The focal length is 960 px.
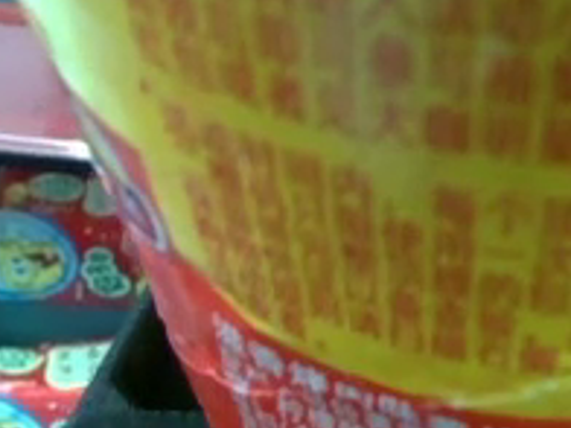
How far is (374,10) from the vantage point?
0.036m

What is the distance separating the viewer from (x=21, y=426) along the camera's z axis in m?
0.558

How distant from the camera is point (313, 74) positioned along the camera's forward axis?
4.0 centimetres

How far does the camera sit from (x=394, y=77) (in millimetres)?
38

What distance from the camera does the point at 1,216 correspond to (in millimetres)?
610

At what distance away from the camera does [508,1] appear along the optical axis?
0.113ft

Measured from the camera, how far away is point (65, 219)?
24.18 inches

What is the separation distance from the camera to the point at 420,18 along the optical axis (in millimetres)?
36
